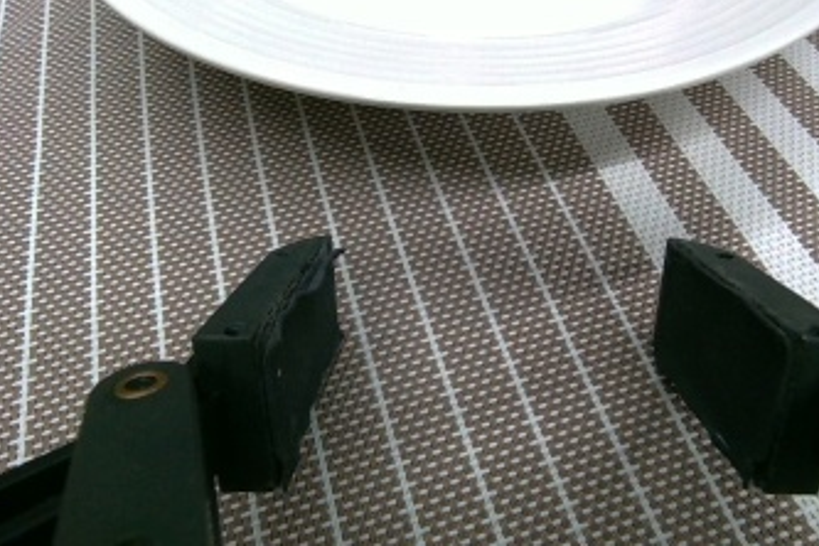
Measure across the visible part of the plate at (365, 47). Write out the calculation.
Real span ≈ 12.3 cm
Opposite edges: (148, 33), (807, 33)
Span in pixels = 807 − 148 = 659 px
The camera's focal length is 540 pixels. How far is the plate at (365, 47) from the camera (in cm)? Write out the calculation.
Depth = focal length × real span ÷ span in pixels = 540 × 12.3 ÷ 659 = 10.1 cm
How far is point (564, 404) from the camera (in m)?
0.100
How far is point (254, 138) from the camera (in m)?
0.132
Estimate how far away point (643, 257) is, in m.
0.115
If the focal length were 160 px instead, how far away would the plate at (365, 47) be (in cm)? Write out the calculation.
Depth = focal length × real span ÷ span in pixels = 160 × 12.3 ÷ 659 = 3.0 cm
